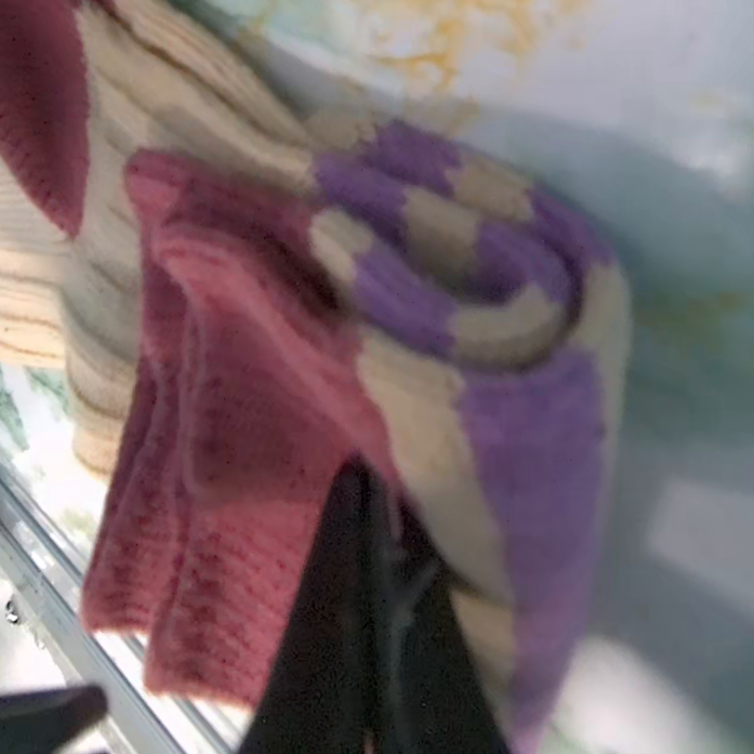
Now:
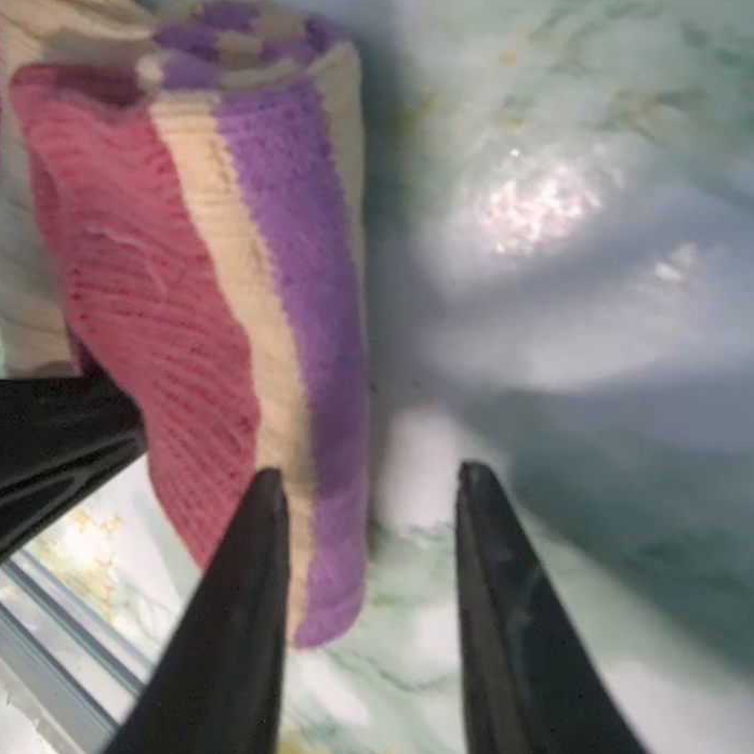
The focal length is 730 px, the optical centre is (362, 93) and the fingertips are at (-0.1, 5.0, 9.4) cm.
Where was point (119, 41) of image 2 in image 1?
[264, 164]
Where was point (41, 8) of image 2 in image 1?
[150, 73]
